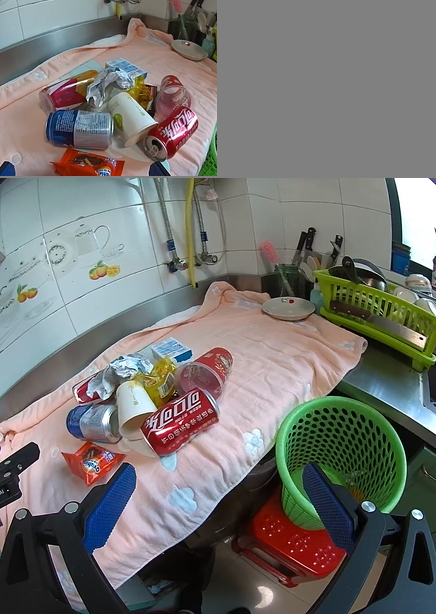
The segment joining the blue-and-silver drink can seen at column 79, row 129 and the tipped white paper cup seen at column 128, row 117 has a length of three inches.
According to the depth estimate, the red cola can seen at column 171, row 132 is ten inches from the camera.
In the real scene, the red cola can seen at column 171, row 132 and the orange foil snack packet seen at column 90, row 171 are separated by six inches, point to point.
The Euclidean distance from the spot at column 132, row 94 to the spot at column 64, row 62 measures eleven inches.
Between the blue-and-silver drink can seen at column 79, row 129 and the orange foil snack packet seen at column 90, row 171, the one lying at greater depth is the blue-and-silver drink can.
